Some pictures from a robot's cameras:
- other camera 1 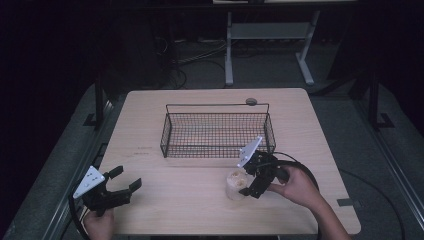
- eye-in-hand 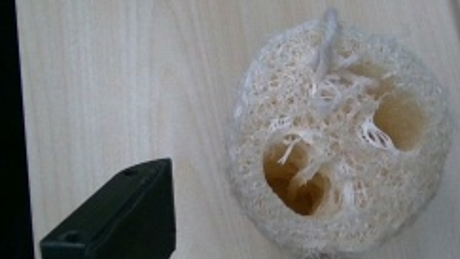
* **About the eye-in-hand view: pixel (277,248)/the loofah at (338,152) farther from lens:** Pixel (277,248)
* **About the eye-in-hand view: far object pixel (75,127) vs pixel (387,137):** Pixel (75,127)
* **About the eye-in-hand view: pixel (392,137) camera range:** 4.2 inches
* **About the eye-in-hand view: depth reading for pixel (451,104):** 7.0 inches
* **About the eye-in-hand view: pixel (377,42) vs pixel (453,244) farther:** Pixel (453,244)
